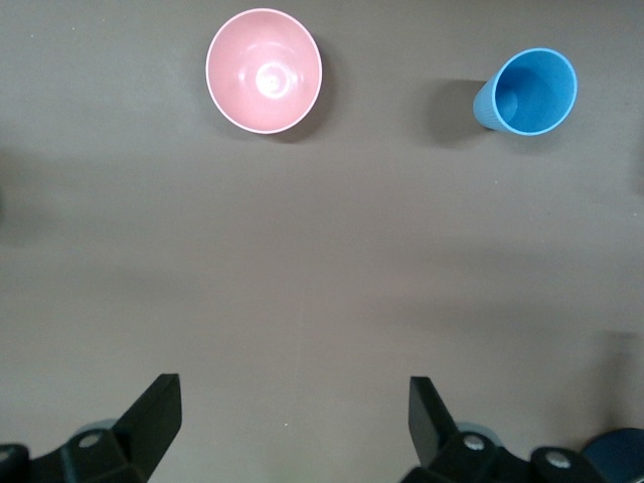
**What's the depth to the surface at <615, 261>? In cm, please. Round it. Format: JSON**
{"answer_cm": 53}

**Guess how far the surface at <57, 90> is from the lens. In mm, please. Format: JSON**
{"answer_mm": 517}

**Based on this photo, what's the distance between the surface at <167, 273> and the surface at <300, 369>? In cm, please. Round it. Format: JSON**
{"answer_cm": 24}

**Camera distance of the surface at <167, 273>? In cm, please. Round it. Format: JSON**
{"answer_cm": 57}

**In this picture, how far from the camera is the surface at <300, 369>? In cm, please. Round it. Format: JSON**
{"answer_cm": 59}

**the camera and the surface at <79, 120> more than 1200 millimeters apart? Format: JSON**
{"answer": false}

